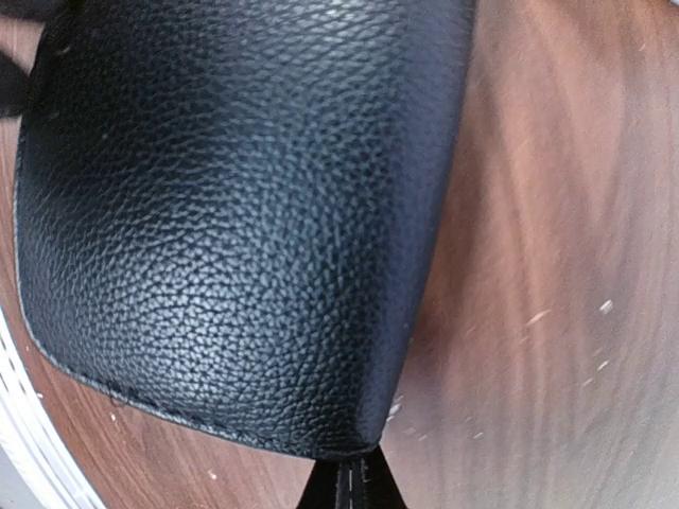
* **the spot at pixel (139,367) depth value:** 0.069 m
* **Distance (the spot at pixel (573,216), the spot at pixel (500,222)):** 0.023 m
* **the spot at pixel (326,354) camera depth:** 0.067 m
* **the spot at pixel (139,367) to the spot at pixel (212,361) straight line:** 0.020 m
